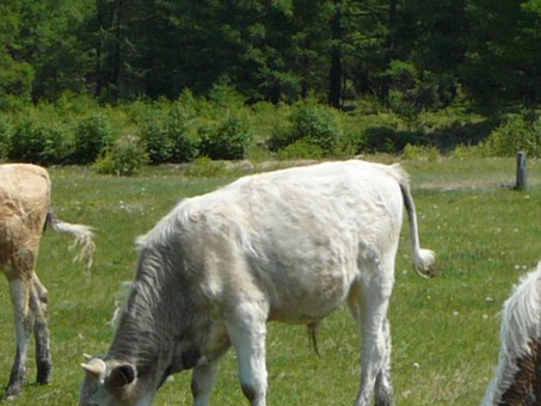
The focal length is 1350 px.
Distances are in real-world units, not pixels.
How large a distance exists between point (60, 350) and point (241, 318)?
5.92 metres

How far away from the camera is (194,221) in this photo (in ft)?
39.8

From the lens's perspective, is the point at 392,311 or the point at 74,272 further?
the point at 74,272

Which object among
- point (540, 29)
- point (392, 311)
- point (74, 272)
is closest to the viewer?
point (392, 311)

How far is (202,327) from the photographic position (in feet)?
39.4

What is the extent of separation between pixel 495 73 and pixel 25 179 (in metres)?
58.4

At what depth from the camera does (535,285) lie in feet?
28.8

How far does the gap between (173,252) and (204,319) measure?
2.15 ft

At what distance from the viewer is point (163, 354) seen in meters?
11.9

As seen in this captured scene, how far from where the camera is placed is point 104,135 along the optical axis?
2005 inches

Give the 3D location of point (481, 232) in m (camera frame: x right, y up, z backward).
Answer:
(4.15, -0.57, -26.35)

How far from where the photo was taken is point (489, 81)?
76.9m

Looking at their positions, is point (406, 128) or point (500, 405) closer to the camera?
point (500, 405)

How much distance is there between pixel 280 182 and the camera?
12802 mm

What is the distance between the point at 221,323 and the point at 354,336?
5592 millimetres

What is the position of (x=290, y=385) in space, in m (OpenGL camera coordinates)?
(0.22, -2.01, -14.77)

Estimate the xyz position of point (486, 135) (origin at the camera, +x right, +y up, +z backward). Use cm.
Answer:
(1096, 342, -6818)

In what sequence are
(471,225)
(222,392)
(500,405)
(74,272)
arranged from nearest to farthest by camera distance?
(500,405) → (222,392) → (74,272) → (471,225)

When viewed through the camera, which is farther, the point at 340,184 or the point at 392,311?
the point at 392,311

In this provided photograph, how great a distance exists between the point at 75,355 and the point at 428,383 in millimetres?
4735

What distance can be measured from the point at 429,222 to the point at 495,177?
10152 millimetres

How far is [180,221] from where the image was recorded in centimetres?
1216

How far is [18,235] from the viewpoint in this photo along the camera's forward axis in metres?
15.1
